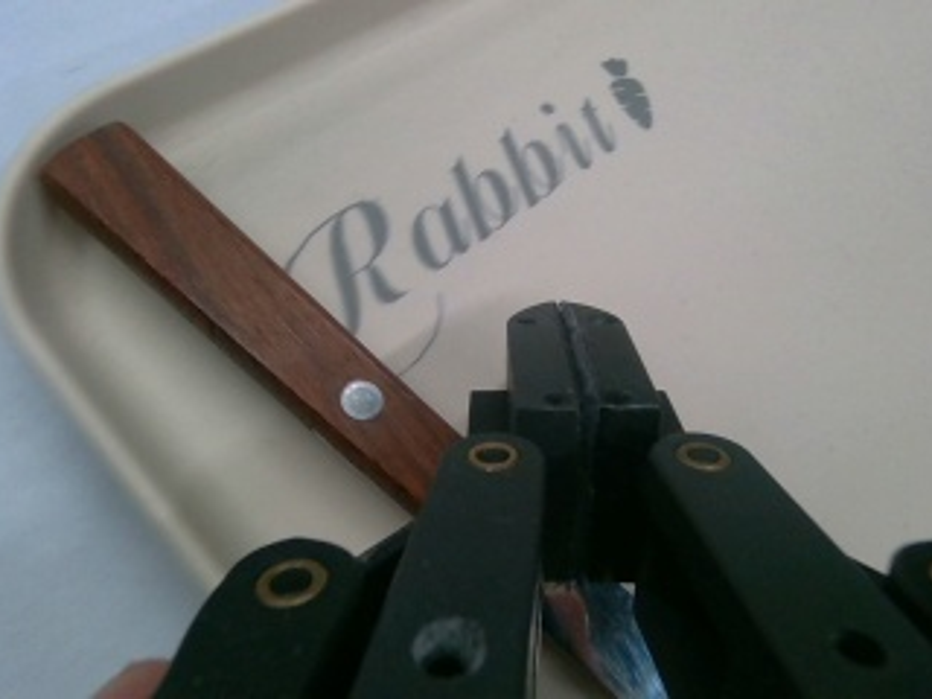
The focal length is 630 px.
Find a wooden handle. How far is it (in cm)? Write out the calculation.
Location: (112, 179)
Edges: (222, 346), (287, 275)
Apparent size = √((287 - 222)² + (346 - 275)²) = 96 px
True size ≈ 1.5 cm
Depth = focal length × true size / apparent size = 630 × 1.5 / 96 = 9.8 cm
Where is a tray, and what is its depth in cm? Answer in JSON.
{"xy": [796, 182], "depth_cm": 14.6}
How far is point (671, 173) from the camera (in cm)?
13.9
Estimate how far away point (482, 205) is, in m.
0.126
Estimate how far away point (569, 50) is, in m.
0.145
